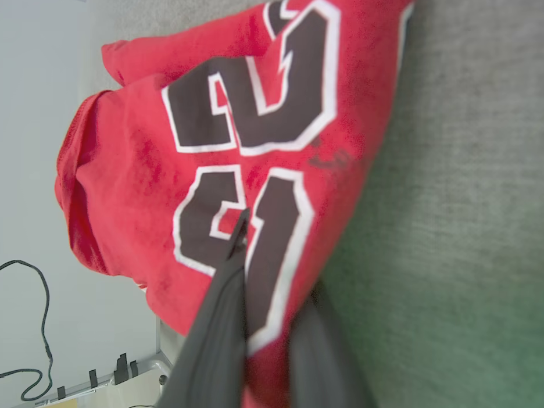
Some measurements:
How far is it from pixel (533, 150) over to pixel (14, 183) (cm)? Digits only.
94.7
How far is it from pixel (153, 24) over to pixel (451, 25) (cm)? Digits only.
20.3
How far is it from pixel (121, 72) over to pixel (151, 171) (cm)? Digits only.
8.8
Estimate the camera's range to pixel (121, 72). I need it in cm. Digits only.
17.8
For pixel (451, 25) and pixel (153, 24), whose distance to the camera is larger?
pixel (153, 24)
